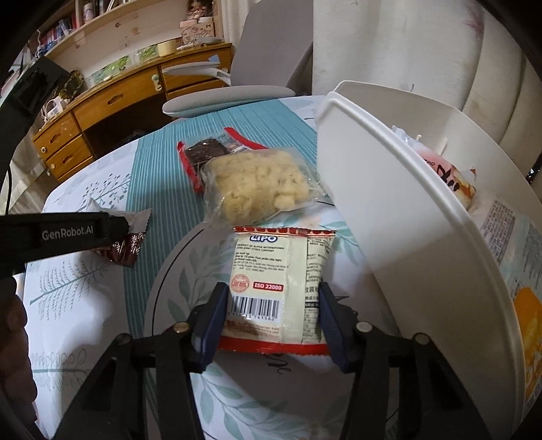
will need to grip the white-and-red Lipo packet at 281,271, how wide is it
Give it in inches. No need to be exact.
~2 inches.

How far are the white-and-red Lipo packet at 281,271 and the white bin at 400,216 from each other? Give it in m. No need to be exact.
~0.07 meters.

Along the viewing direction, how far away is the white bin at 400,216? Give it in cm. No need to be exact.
~9 centimeters.

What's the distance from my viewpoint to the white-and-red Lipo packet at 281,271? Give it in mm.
~118 millimeters.

